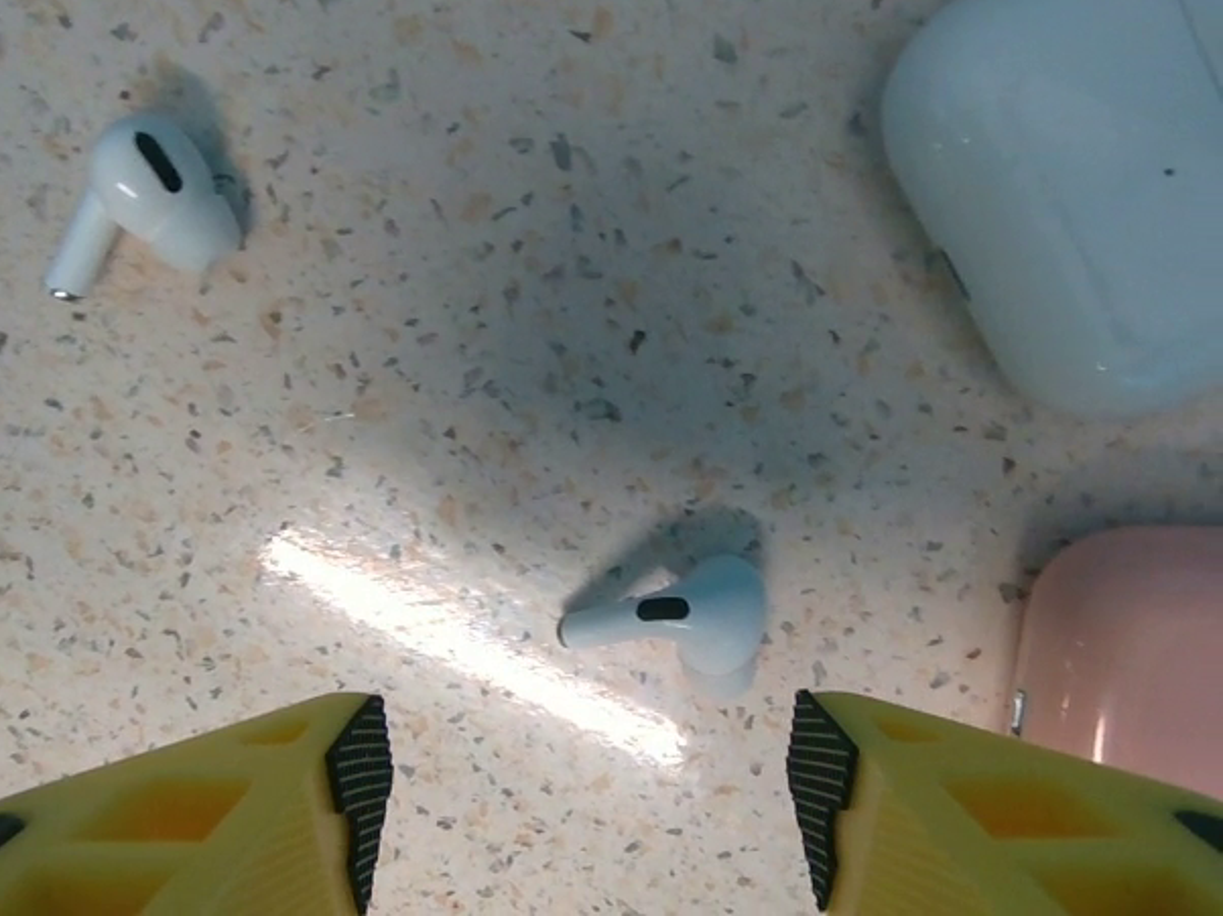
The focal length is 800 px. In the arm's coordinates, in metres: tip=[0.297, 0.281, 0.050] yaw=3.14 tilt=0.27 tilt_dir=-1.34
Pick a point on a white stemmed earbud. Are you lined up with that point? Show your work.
White stemmed earbud: pixel (710, 612)
Where the gripper would land: (601, 604)
Error right in the picture ≈ 0.017 m
Error up in the picture ≈ 0.002 m
Picture right, in the arm's axes = (cos(yaw), sin(yaw)) = (cos(3.14), sin(3.14)) = (-1.000, 0.002)
Picture up, in the arm's axes = (-sin(yaw), cos(yaw)) = (-0.002, -1.000)
Move = error right × picture right + error up × picture up = 0.017 × (-1.000, 0.002) + 0.002 × (-0.002, -1.000) = (-0.017, -0.002) m
Target = tip + move = (0.297, 0.281) + (-0.017, -0.002) = (0.280, 0.279) m
Distance to move = √((-0.017)² + (-0.002)²) = 0.017 m
Lined up (within 0.02 m)? 0.017 < 0.02, so yes
